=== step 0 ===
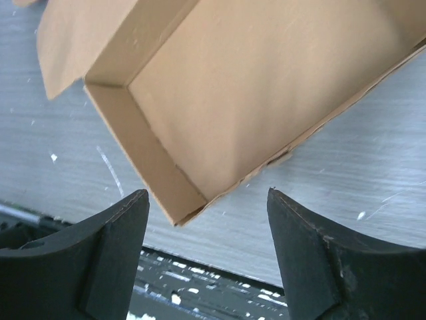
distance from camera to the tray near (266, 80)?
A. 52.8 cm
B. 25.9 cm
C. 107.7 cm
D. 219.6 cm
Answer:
B.
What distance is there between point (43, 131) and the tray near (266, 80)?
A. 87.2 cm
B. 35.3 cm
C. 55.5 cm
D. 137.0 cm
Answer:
B.
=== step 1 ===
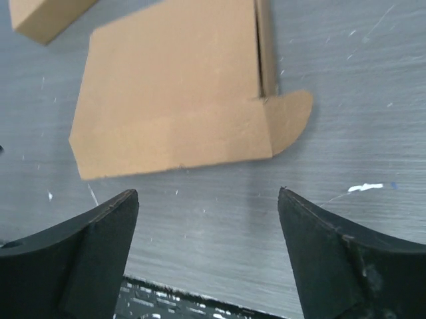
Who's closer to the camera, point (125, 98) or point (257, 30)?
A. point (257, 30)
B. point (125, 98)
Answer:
A.
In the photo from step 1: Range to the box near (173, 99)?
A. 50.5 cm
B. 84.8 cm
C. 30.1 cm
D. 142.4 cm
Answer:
C.
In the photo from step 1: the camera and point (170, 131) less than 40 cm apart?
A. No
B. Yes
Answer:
B.
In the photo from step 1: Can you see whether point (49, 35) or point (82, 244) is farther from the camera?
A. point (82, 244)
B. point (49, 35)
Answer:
B.
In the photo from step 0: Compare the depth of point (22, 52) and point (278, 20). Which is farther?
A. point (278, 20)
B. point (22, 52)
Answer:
B.
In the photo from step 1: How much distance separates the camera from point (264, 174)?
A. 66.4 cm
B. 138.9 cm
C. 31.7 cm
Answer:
C.
